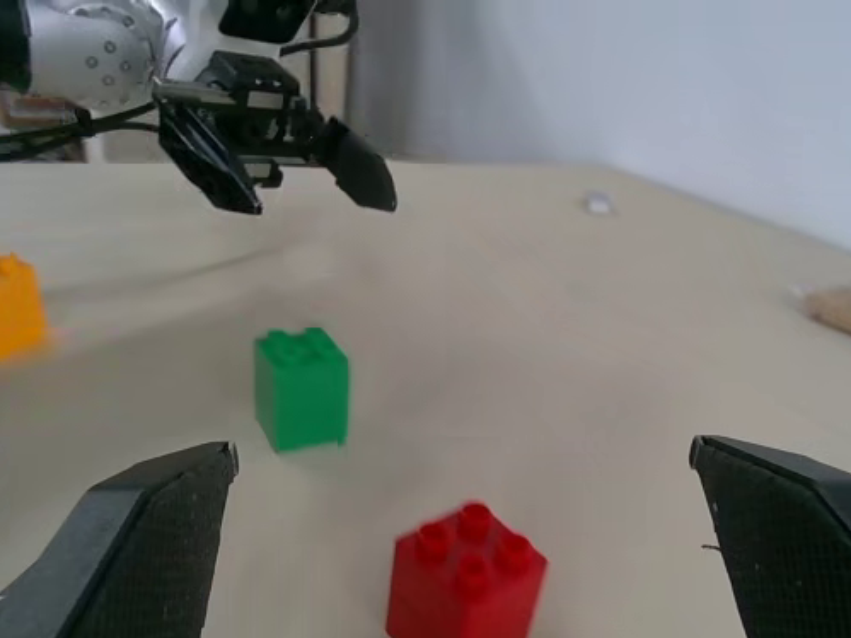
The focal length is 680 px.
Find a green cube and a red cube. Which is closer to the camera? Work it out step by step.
Green cube: at (304, 388), depth ~ 26.8 cm
Red cube: at (464, 594), depth ~ 17.3 cm
Depths: 17.3 < 26.8
Closer to the camera: red cube
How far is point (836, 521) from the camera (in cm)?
7.0
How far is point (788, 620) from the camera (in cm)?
7.7
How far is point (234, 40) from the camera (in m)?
0.341
